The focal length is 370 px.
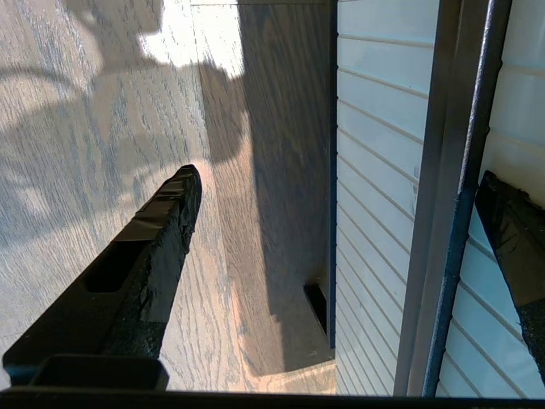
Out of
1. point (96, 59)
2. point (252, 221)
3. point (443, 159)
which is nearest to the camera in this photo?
point (443, 159)

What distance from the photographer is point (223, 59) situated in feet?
1.152

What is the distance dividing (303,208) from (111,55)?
24.9cm

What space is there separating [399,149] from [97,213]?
310 millimetres

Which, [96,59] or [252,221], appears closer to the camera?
[96,59]

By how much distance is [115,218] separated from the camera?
1.283ft

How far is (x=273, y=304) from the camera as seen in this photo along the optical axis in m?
0.493

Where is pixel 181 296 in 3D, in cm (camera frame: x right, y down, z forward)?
(-10.8, 11.1, 45.0)

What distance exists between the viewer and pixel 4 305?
402mm

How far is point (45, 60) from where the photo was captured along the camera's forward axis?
320mm

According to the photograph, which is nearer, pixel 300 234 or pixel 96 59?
pixel 96 59

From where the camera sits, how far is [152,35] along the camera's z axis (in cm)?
33.0

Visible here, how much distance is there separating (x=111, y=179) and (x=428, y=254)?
315 millimetres

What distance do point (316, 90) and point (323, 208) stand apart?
0.142m

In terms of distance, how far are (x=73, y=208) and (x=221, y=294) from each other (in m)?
0.192

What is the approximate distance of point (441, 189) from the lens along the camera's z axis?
0.498 ft

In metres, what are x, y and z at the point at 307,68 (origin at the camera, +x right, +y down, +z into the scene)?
(0.036, -0.139, 0.372)

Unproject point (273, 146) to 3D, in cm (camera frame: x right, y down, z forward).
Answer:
(0.2, -6.3, 39.9)

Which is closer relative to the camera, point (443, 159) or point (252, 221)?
point (443, 159)

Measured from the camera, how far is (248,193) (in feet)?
1.364

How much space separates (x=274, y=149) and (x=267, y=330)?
0.261m

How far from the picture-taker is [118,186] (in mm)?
379

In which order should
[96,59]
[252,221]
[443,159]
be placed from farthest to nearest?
1. [252,221]
2. [96,59]
3. [443,159]
